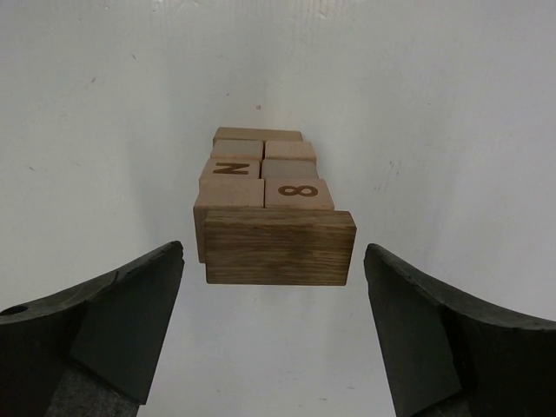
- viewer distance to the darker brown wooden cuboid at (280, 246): 13.7 cm
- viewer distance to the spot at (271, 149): 20.7 cm
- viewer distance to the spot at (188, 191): 26.9 cm
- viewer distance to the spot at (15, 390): 6.2 cm
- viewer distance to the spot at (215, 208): 14.2 cm
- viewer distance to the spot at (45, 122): 24.0 cm
